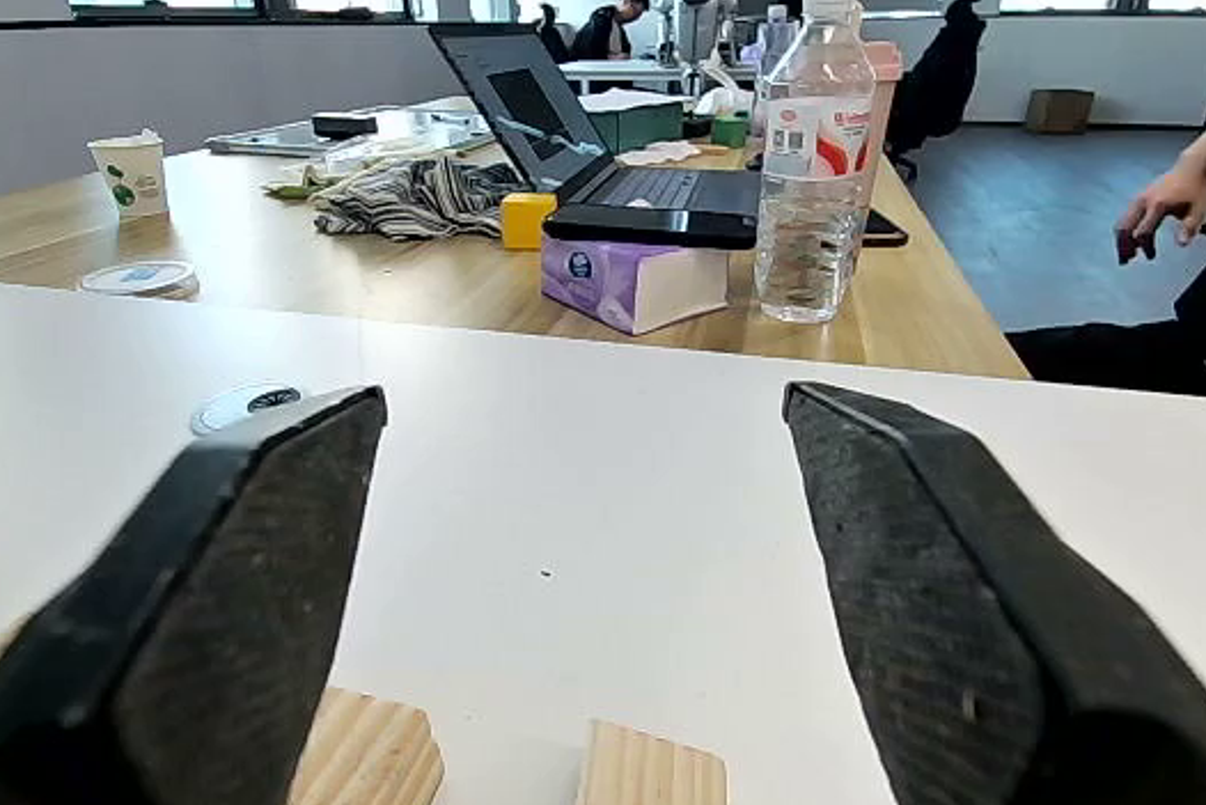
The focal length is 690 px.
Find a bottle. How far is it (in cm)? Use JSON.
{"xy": [821, 83], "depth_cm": 45.4}
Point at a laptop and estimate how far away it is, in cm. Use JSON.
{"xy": [546, 157], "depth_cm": 84.5}
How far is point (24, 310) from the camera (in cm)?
51.6
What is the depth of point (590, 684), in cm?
22.6
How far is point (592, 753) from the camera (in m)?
0.184
